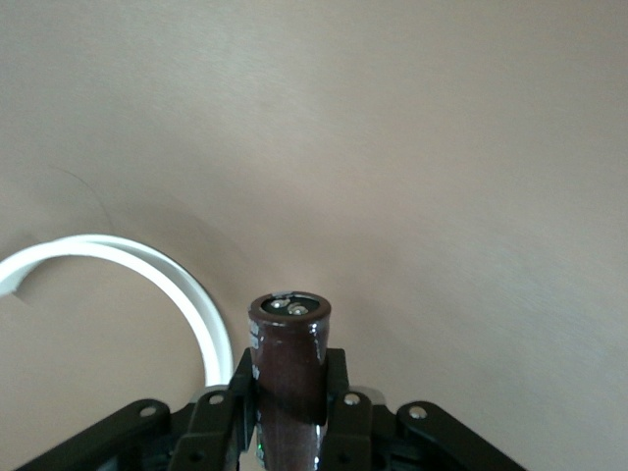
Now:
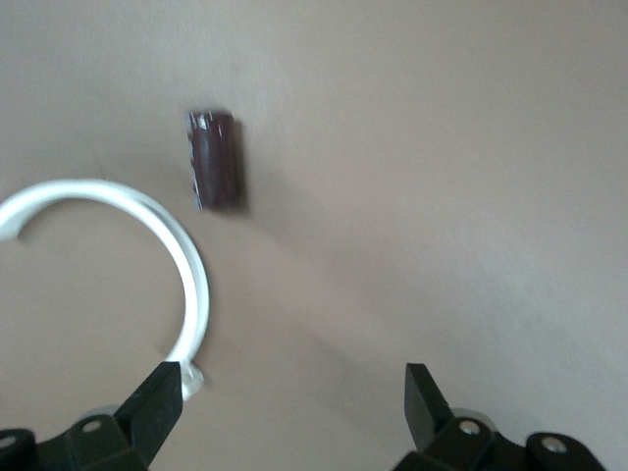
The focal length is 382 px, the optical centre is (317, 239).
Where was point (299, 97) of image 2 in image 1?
[341, 139]
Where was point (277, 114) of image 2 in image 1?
[314, 159]
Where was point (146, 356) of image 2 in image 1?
hidden
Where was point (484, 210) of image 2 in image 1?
[559, 273]
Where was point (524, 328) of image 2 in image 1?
[602, 409]
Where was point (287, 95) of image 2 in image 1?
[326, 137]
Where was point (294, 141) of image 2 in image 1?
[334, 191]
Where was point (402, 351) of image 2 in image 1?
hidden
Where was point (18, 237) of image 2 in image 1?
[17, 294]
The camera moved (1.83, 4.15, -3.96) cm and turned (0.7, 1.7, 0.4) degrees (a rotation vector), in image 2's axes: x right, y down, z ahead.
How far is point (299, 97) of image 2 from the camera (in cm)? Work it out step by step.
Match in image 1: (341, 139)
Lens distortion: small
Corrected for the turn = (341, 139) rotated by (-0.7, -1.7, -0.4) degrees = (329, 144)
Shift in y = 144 − 97 = 47 px
Pixels from centre = 144 − 239 = -95 px
Depth = (focal length × move down − pixels from centre × move ahead) / shift = (382 × 4.15 − (-95) × (-3.96)) / 47 = (1585.3 − 376.2) / 47 = 1209.1 / 47 = 25.7 cm
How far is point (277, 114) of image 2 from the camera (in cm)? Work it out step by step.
Match in image 1: (314, 159)
Lens distortion: small
Corrected for the turn = (314, 159) rotated by (-0.7, -1.7, -0.4) degrees = (302, 164)
Shift in y = 164 − 114 = 50 px
Pixels from centre = 164 − 239 = -75 px
Depth = (focal length × move down − pixels from centre × move ahead) / shift = (382 × 4.15 − (-75) × (-3.96)) / 50 = (1585.3 − 297) / 50 = 1288.3 / 50 = 25.8 cm
